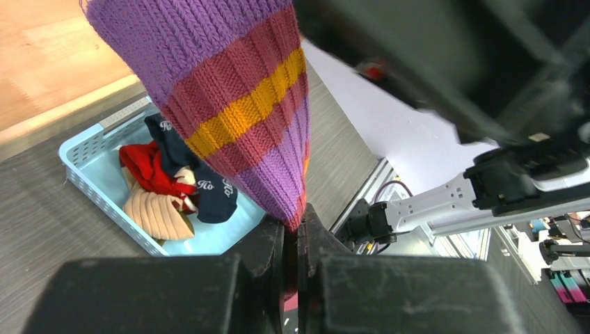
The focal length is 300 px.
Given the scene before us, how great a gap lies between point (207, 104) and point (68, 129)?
486mm

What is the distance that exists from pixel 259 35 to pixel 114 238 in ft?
1.51

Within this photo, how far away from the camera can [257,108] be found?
0.09 metres

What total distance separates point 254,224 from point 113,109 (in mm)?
316

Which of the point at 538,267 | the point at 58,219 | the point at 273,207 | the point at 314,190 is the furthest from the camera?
the point at 538,267

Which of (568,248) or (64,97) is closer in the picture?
(64,97)

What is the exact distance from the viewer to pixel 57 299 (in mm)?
32

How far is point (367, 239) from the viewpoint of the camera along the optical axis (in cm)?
69.1

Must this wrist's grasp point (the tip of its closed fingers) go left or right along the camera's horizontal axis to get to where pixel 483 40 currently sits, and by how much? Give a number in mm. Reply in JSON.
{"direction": "right", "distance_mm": 52}

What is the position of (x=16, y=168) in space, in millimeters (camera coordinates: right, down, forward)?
(-370, -1, 395)

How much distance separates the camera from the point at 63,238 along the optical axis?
400mm

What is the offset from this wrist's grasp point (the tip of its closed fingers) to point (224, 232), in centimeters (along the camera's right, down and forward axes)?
(-12.4, 9.5, 38.8)

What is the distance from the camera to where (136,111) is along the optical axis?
0.44m

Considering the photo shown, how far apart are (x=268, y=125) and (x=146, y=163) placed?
0.40 m

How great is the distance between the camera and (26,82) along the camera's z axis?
1.412 ft

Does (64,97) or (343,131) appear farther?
(343,131)

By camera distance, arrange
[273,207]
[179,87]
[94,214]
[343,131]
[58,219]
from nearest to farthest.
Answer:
[179,87], [273,207], [58,219], [94,214], [343,131]

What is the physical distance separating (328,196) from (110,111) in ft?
1.60

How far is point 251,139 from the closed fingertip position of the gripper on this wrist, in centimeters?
6.6

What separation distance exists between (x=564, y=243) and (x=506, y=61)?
5.233 ft

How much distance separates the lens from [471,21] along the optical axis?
0.07m

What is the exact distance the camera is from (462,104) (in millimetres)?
81

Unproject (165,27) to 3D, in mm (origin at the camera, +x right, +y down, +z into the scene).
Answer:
(-31, -33, 70)

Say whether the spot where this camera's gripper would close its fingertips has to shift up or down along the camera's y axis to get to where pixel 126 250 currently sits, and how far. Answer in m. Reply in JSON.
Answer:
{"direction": "down", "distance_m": 0.103}

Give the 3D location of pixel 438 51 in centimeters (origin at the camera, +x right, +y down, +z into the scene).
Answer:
(3.7, -3.0, 7.6)

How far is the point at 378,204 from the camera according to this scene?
65.6 cm

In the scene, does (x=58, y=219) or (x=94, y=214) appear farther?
(x=94, y=214)
